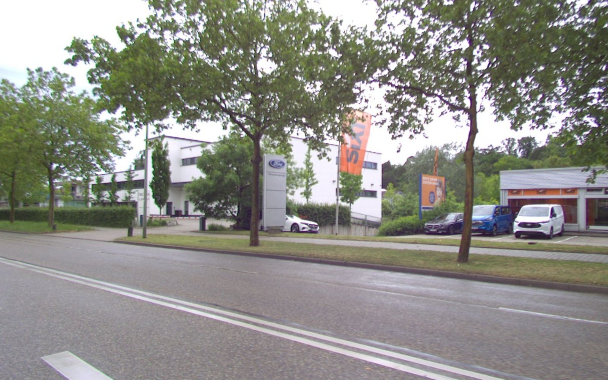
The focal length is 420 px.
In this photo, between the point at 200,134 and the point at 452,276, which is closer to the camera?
the point at 452,276

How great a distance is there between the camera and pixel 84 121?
3500 cm

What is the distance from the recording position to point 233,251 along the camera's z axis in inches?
659

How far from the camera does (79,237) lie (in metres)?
28.6

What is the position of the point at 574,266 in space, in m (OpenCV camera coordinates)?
(7.26, 1.99, 10.86)

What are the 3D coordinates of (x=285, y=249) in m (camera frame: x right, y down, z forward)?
(-0.70, 2.30, 16.76)

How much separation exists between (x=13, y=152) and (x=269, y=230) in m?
18.7

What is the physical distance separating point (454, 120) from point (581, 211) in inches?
851

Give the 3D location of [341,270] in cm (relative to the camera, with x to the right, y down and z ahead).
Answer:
(105, 218, 1170)

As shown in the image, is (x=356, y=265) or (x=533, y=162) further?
(x=533, y=162)

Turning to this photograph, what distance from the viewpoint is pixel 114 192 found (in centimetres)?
6883

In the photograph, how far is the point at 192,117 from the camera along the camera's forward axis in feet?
45.6

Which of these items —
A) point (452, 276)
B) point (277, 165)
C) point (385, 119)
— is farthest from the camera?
point (277, 165)

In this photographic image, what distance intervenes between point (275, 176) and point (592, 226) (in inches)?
947

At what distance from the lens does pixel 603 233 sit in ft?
85.0

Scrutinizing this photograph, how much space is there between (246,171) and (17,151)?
15853mm

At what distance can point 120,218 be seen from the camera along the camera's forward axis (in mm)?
36214

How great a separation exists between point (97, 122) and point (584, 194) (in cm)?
3721

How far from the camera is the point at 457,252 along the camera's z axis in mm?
14671

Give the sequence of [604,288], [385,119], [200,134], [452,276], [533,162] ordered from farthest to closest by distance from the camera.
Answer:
[533,162] → [200,134] → [385,119] → [452,276] → [604,288]

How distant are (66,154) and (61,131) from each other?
23.6ft

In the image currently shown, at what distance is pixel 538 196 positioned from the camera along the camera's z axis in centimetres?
2858

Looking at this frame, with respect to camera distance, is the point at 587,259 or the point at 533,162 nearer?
the point at 587,259
